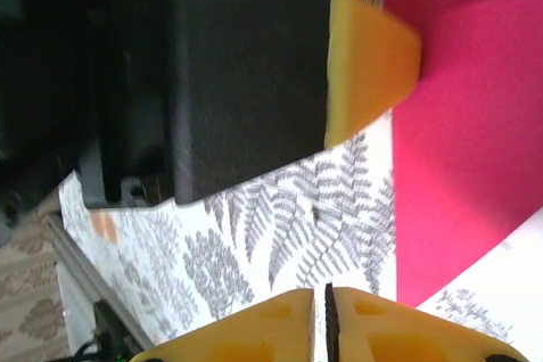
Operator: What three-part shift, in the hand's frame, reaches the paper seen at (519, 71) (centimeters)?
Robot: Travel 4.7 cm right, 4.2 cm up and 3.2 cm forward.
